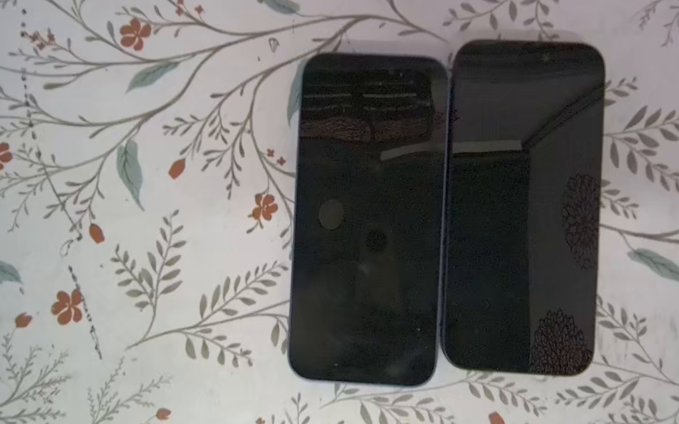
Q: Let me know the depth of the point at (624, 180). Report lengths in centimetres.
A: The camera is 18.7 centimetres from the point at (624, 180).
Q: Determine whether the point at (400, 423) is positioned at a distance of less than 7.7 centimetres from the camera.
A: no
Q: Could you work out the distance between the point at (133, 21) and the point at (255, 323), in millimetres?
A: ~159 millimetres
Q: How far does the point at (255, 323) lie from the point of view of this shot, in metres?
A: Somewhere near 0.195 metres.
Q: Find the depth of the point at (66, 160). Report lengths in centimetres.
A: Roughly 21.1 centimetres.
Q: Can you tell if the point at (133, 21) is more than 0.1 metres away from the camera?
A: yes
